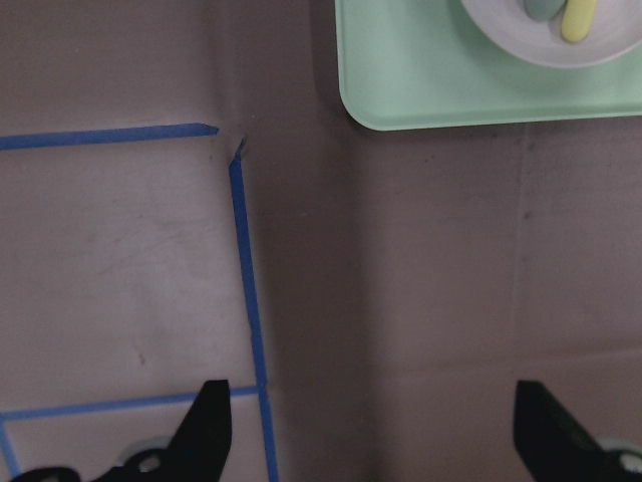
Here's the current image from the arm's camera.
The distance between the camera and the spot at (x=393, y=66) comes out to 35 cm.
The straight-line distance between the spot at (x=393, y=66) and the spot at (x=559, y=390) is 35 cm.
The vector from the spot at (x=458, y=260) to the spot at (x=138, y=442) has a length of 34 cm.
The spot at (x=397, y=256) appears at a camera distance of 40 cm.
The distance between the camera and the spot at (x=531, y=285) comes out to 42 cm.
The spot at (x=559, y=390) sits 46 cm from the camera.
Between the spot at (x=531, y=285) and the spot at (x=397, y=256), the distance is 13 cm.
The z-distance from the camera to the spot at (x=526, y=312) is 43 cm.
